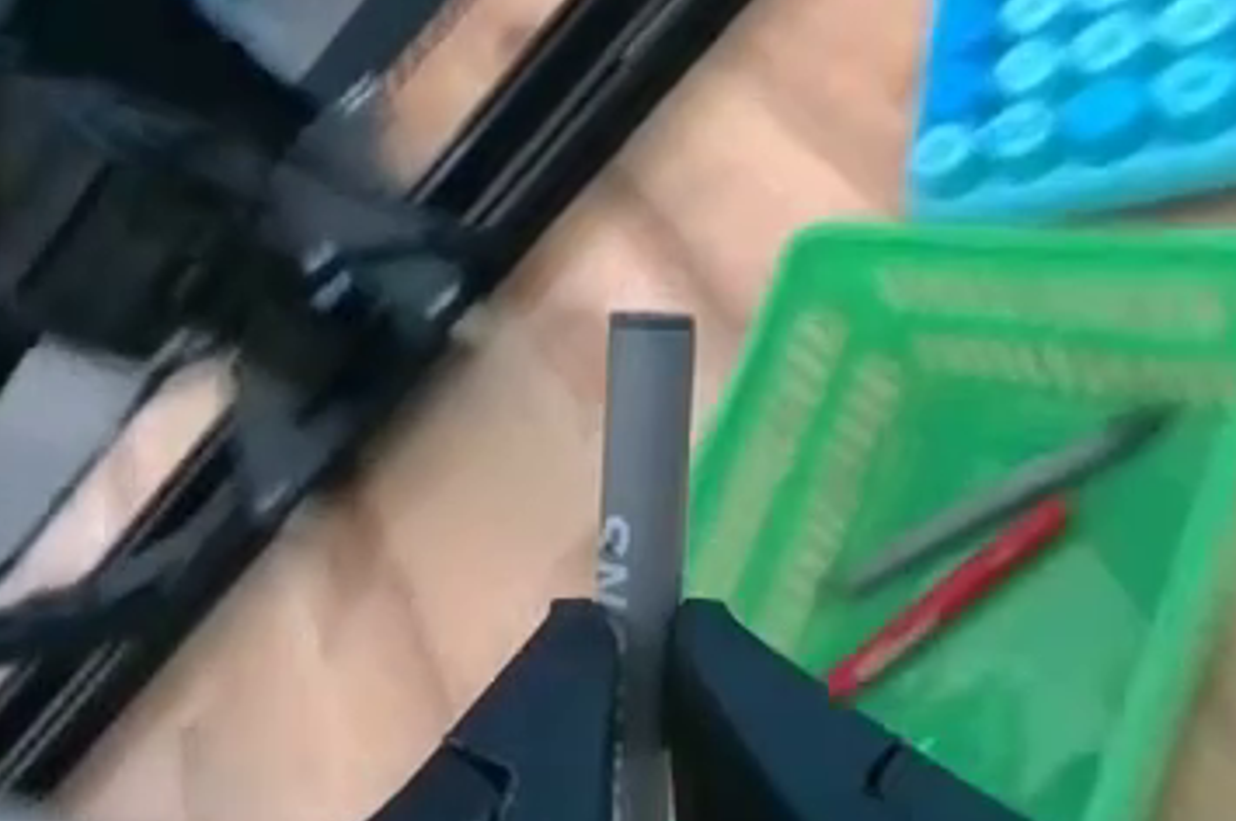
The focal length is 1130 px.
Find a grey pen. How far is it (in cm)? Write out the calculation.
Location: (1088, 457)
Endpoints: (838, 584), (1171, 409)
Apparent span = sqrt((1171 - 838)**2 + (584 - 409)**2) = 376 px
Actual span ~ 8.6 cm
Distance from the camera = focal length * actual span / apparent span = 1130 * 8.6 / 376 = 25.8 cm
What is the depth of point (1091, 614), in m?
0.246
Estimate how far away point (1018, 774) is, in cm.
24.3
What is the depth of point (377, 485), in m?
0.456
